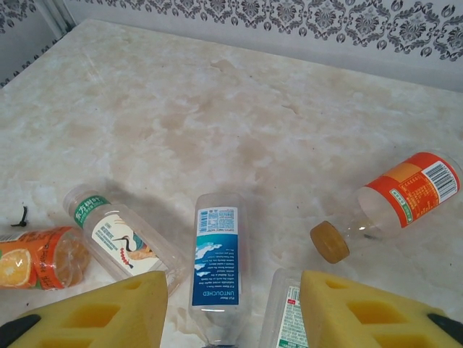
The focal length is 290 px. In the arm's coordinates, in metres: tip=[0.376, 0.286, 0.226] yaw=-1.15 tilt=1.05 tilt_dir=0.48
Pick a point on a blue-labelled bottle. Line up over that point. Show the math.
Blue-labelled bottle: at (215, 261)
Going straight down, the gripper lands at: (257, 340)
Gap right in the image ≈ -0.031 m
Gap up in the image ≈ 0.059 m
Image right, in the arm's axes = (cos(yaw), sin(yaw)) = (cos(-1.15), sin(-1.15)) = (0.408, -0.913)
Image up, in the arm's axes = (-sin(yaw), cos(yaw)) = (0.913, 0.408)
Move = gap right · image right + gap up · image up = -0.031 · (0.408, -0.913) + 0.059 · (0.913, 0.408) = (0.041, 0.052) m
Target = tip + move = (0.376, 0.286) + (0.041, 0.052) = (0.417, 0.338) m
Distance to move = √(0.041² + 0.052²) = 0.066 m
Lined up before the move (within 0.02 m)? 0.066 ≥ 0.02, so no
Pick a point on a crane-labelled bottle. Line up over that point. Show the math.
Crane-labelled bottle: at (123, 243)
Going straight down, the gripper lands at: (257, 340)
Gap right in the image ≈ -0.121 m
Gap up in the image ≈ 0.078 m
Image right, in the arm's axes = (cos(yaw), sin(yaw)) = (cos(-1.15), sin(-1.15)) = (0.408, -0.913)
Image up, in the arm's axes = (-sin(yaw), cos(yaw)) = (0.913, 0.408)
Move = gap right · image right + gap up · image up = -0.121 · (0.408, -0.913) + 0.078 · (0.913, 0.408) = (0.022, 0.142) m
Target = tip + move = (0.376, 0.286) + (0.022, 0.142) = (0.398, 0.428) m
Distance to move = √(0.022² + 0.142²) = 0.144 m
Lined up before the move (within 0.02 m)? 0.144 ≥ 0.02, so no
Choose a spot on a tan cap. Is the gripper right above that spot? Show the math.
Tan cap: at (330, 243)
Going straight down, the gripper lands at: (257, 340)
Gap right in the image ≈ 0.075 m
Gap up in the image ≈ 0.077 m
Image right, in the arm's axes = (cos(yaw), sin(yaw)) = (cos(-1.15), sin(-1.15)) = (0.408, -0.913)
Image up, in the arm's axes = (-sin(yaw), cos(yaw)) = (0.913, 0.408)
Move = gap right · image right + gap up · image up = 0.075 · (0.408, -0.913) + 0.077 · (0.913, 0.408) = (0.101, -0.037) m
Target = tip + move = (0.376, 0.286) + (0.101, -0.037) = (0.477, 0.249) m
Distance to move = √(0.101² + (-0.037)²) = 0.108 m
Lined up (within 0.02 m)? 0.108 ≥ 0.02, so no
